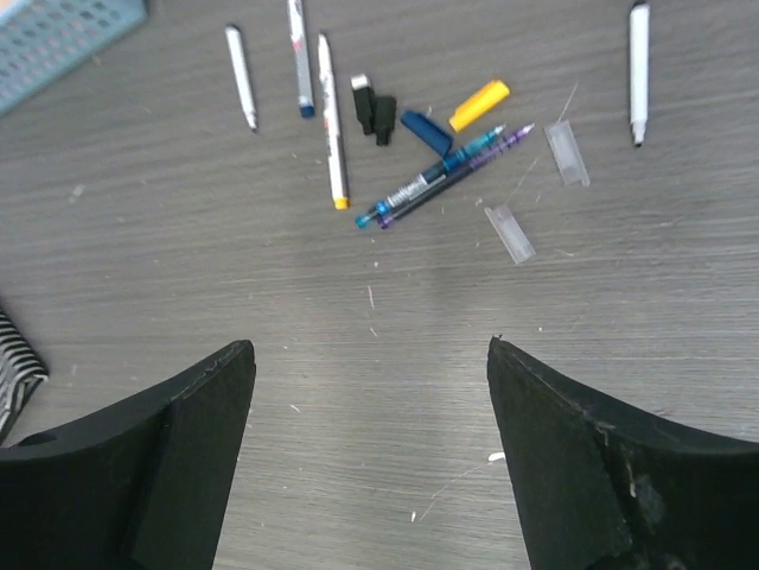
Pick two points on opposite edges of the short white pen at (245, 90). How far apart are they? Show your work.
Real size ≈ 8.5 cm
Edge pixels: (231, 25), (255, 131)
Size in pixels = √((255 - 231)² + (131 - 25)²) = 109 px
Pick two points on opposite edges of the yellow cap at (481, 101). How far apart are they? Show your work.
Real size ≈ 4.2 cm
Edge pixels: (451, 126), (504, 84)
Size in pixels = √((504 - 451)² + (126 - 84)²) = 68 px
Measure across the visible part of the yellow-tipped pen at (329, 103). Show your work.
Real size ≈ 13.1 cm
Edge pixels: (321, 33), (341, 209)
Size in pixels = √((341 - 321)² + (209 - 33)²) = 177 px
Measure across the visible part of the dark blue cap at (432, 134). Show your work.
Real size ≈ 4.3 cm
Edge pixels: (404, 110), (449, 149)
Size in pixels = √((449 - 404)² + (149 - 110)²) = 60 px
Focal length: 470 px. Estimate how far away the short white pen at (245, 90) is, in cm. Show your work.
Distance = focal length · real size / size in pixels = 470 · 8.5 / 109 = 36.7 cm
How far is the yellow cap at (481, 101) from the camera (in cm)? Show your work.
Distance = focal length · real size / size in pixels = 470 · 4.2 / 68 = 29.0 cm
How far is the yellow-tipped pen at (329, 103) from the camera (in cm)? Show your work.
Distance = focal length · real size / size in pixels = 470 · 13.1 / 177 = 34.8 cm
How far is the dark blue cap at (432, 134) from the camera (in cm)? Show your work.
Distance = focal length · real size / size in pixels = 470 · 4.3 / 60 = 33.7 cm
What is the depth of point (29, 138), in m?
0.455
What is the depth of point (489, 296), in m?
0.323
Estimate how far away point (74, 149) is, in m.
0.437
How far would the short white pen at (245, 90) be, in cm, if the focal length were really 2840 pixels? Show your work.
Distance = focal length · real size / size in pixels = 2840 · 8.5 / 109 = 221.5 cm
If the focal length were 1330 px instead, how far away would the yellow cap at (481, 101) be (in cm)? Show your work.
Distance = focal length · real size / size in pixels = 1330 · 4.2 / 68 = 82.1 cm
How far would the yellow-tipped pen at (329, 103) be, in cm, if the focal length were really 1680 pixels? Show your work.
Distance = focal length · real size / size in pixels = 1680 · 13.1 / 177 = 124.3 cm
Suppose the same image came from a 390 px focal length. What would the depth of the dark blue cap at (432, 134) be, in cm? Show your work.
Distance = focal length · real size / size in pixels = 390 · 4.3 / 60 = 27.9 cm
